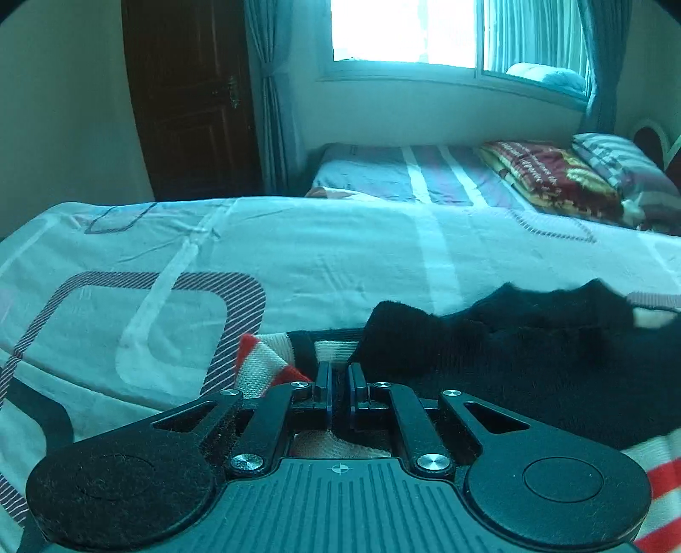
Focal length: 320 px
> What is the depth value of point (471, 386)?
about 150 mm
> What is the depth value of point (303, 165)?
about 1564 mm
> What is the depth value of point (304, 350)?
about 173 mm
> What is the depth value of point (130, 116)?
about 1450 mm
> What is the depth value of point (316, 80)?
about 1363 mm
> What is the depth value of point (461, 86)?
about 1313 mm
